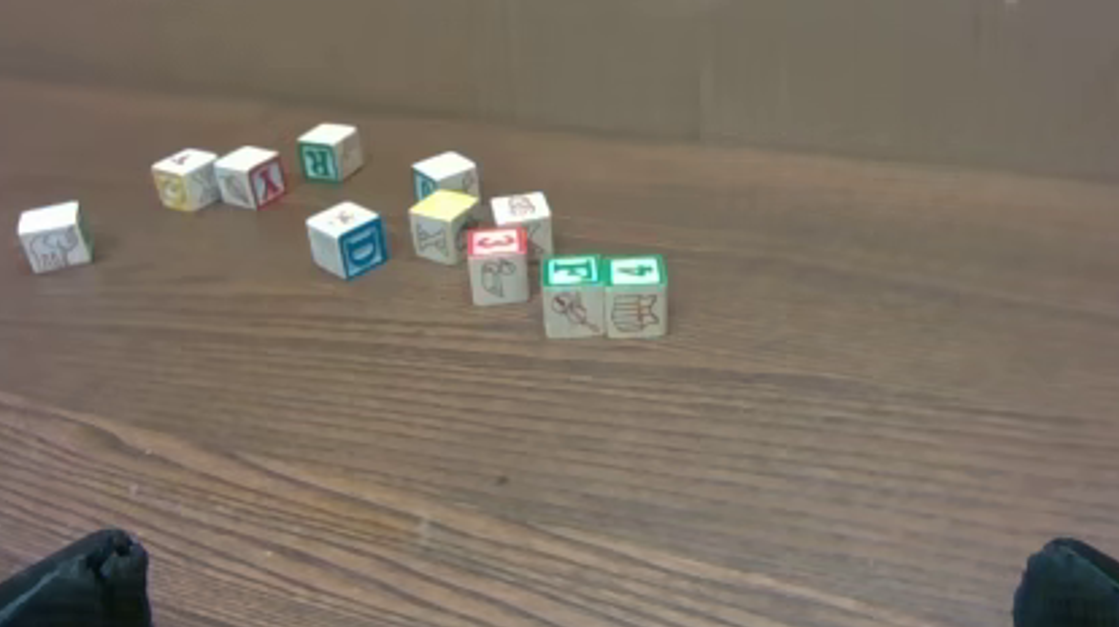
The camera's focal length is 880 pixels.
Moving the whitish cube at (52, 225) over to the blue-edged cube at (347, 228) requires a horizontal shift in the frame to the right.
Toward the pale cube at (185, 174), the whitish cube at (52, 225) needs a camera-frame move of 4.9 centimetres right, 3.5 centimetres up and 5.8 centimetres forward.
